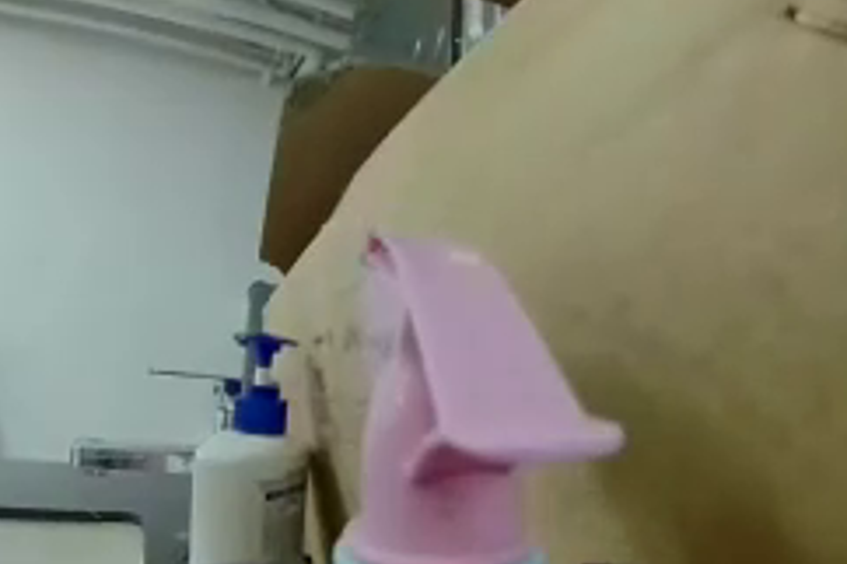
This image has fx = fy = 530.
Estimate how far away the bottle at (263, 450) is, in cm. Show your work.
Physical span: about 5.4 cm
Opposite edges: (197, 450), (302, 450)
Span in the image = 302 - 197 = 105 px
Distance from the camera = focal length * physical span / span in the image = 530 * 5.4 / 105 = 27.3 cm
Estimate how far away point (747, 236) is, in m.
0.081
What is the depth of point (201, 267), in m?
2.320
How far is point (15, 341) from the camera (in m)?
1.851
